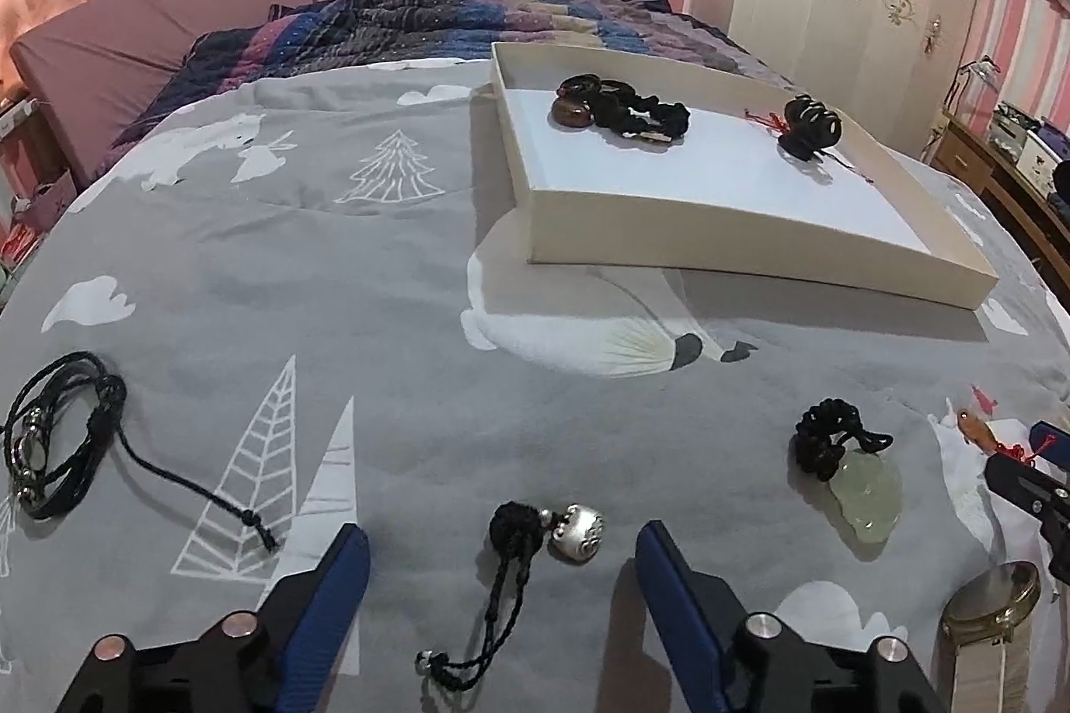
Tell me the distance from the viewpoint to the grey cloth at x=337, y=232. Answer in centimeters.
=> approx. 19.3 centimeters
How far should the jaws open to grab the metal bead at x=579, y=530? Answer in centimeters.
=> approx. 1.3 centimeters
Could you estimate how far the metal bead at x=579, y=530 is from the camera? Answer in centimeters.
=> approx. 12.5 centimeters
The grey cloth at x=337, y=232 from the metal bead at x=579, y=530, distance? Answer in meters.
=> approx. 0.160 meters
